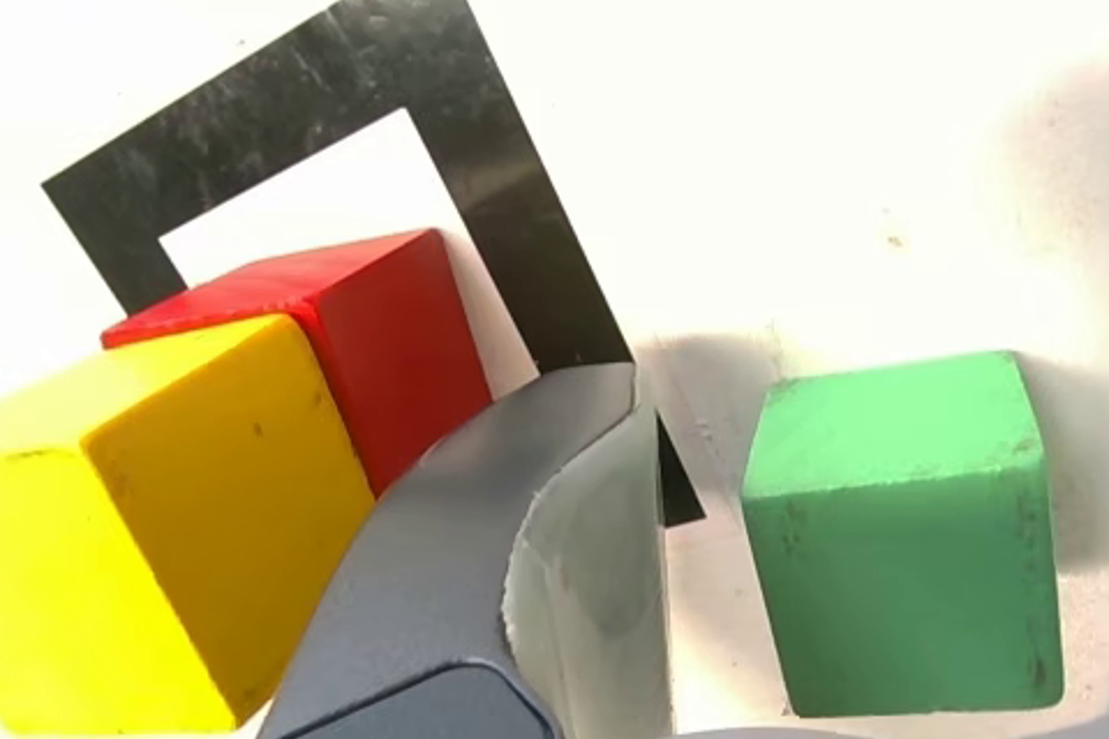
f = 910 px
The green cube at (899, 530) — real length?

Approximately 5.5cm.

How wide is the green cube at (899, 530), so I know how far to open the claw?

3.8cm wide.

The green cube at (899, 530) — depth?

It's 11.7cm away.

Farther one, the red cube at (384, 331) or the yellow cube at (121, 513)?

It would be the red cube.

